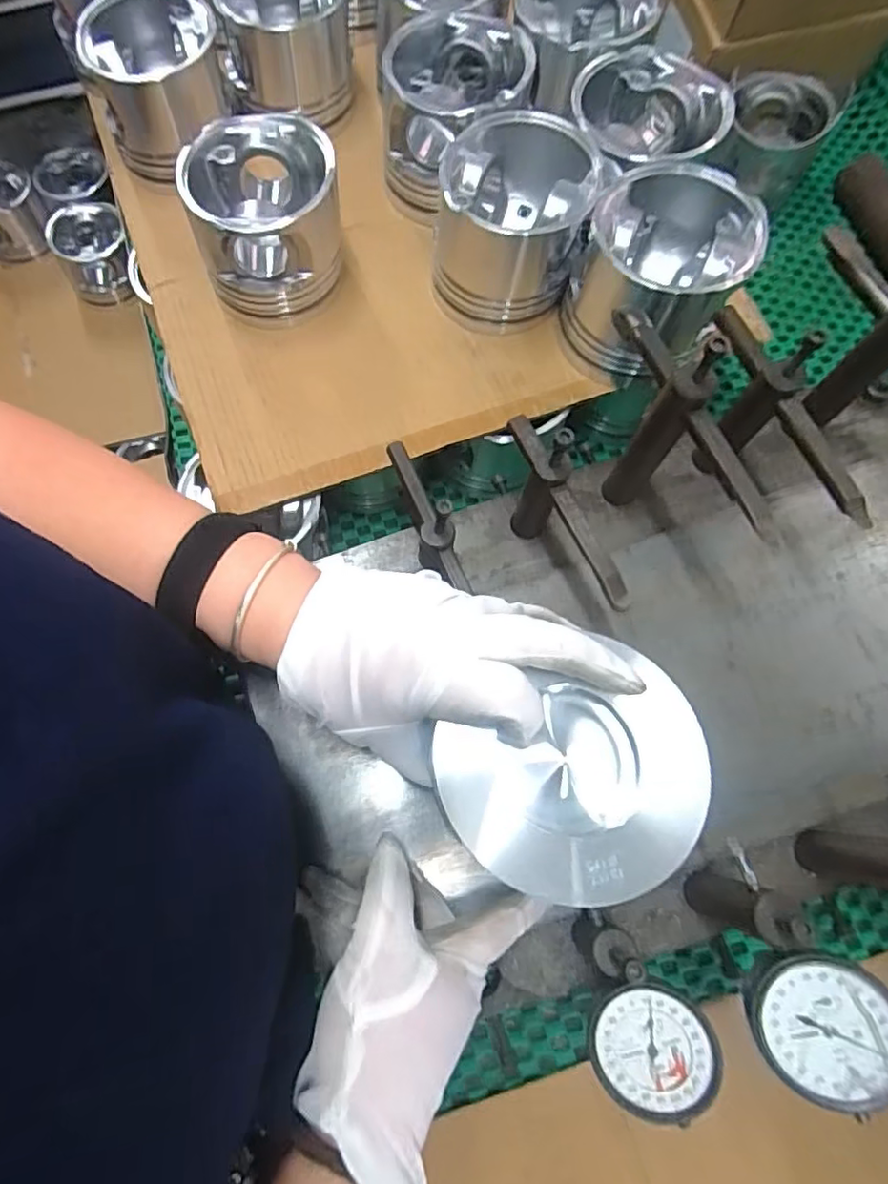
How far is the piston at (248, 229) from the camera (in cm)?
48.1
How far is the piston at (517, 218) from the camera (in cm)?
46.7
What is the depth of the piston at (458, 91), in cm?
50.4
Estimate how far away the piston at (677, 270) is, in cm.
44.7
